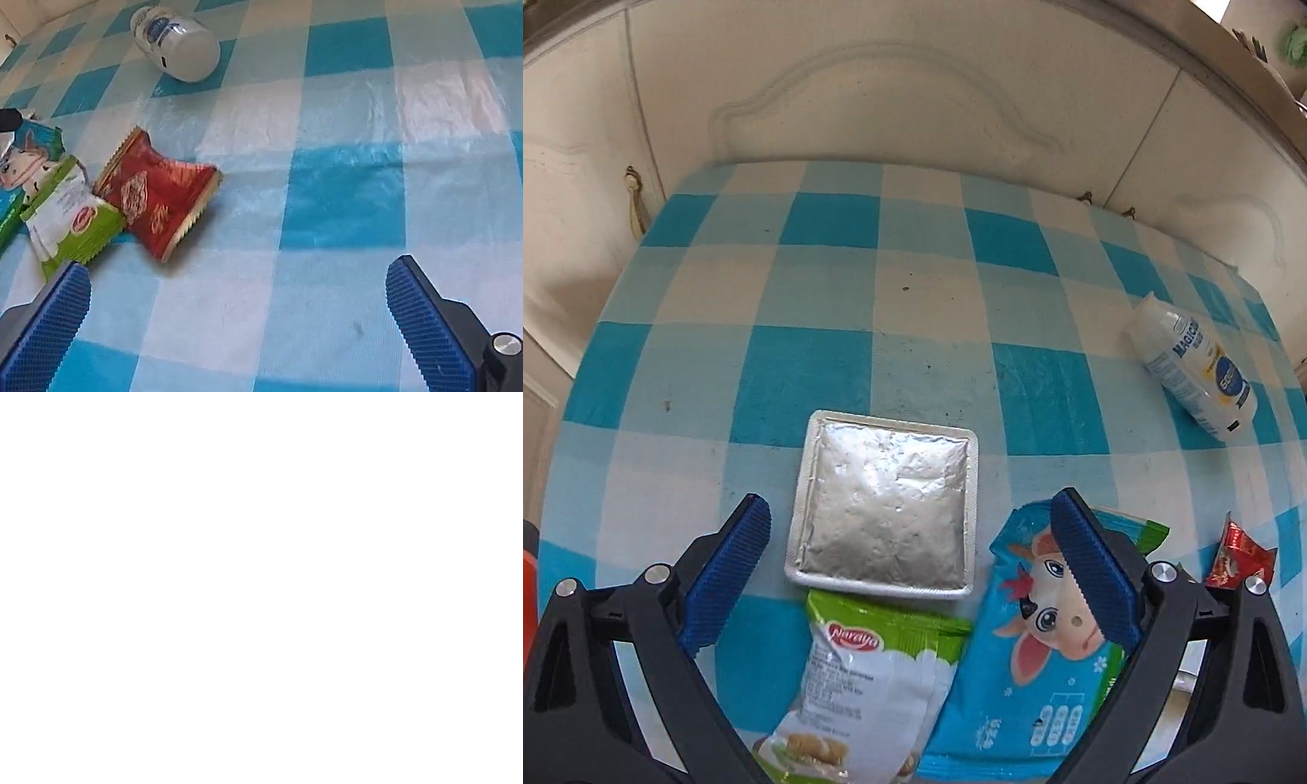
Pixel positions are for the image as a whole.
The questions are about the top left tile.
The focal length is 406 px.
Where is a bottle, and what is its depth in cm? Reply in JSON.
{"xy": [176, 42], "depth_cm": 25.0}
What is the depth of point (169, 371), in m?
0.154
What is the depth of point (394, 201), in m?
0.170
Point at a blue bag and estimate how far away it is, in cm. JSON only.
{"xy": [3, 191], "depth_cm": 26.3}
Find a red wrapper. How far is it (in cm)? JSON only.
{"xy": [161, 202], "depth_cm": 19.6}
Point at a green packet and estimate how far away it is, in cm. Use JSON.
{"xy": [74, 225], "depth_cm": 20.4}
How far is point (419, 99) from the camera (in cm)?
20.0
